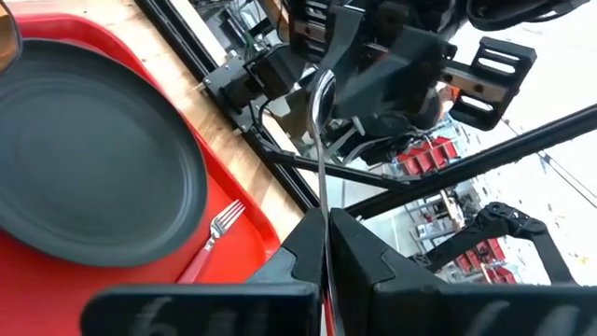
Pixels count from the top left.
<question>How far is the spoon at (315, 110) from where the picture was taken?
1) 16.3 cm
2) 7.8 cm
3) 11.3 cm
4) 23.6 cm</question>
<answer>1)</answer>
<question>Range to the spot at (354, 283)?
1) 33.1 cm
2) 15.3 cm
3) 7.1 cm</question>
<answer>3)</answer>
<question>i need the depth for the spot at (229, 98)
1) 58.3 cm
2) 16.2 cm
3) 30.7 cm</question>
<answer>1)</answer>
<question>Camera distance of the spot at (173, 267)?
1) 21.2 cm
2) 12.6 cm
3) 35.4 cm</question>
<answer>3)</answer>
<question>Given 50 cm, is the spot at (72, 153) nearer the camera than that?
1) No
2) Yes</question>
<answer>2)</answer>
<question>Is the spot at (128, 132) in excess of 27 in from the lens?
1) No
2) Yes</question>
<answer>1)</answer>
